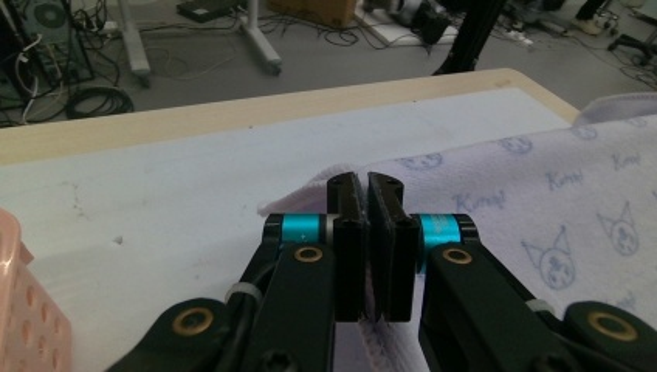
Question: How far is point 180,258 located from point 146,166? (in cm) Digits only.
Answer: 9.2

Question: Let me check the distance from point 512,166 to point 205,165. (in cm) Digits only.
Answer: 22.4

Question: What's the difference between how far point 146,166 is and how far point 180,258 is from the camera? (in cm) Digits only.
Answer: 4.8

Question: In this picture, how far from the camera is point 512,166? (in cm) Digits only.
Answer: 19.9

